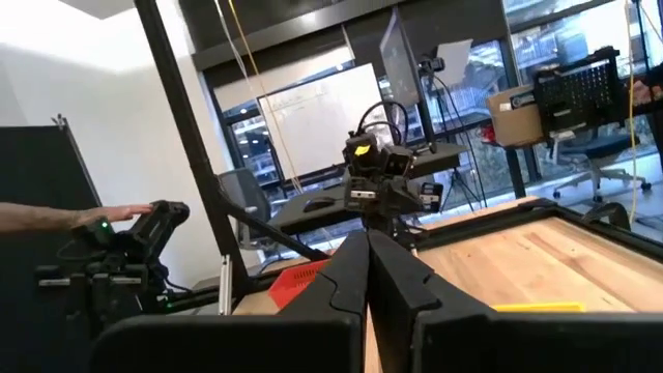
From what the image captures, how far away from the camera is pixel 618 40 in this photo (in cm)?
339.4

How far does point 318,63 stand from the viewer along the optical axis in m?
3.572

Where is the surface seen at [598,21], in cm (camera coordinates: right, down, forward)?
(267.0, -169.0, 340.1)

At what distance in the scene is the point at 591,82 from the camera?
2045 mm

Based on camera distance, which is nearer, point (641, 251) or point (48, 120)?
point (641, 251)

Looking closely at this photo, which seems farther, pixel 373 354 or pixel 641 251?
pixel 641 251

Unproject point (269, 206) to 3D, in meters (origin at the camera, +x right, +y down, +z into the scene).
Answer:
(-0.671, 0.204, 3.315)

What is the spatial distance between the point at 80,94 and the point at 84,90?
2.31 inches

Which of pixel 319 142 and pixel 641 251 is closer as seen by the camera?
pixel 641 251

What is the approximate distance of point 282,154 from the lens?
11.074ft

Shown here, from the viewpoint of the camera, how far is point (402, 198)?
1.810 ft

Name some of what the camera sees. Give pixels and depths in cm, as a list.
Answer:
- pale screen (310, 118): 335.0 cm

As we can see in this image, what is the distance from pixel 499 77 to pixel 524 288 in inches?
140.77

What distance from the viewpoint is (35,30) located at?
245.8 cm

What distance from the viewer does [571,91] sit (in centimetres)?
206.4

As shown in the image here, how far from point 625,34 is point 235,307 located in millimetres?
4490

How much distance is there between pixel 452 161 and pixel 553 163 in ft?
9.417

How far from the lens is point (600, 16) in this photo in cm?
339.3
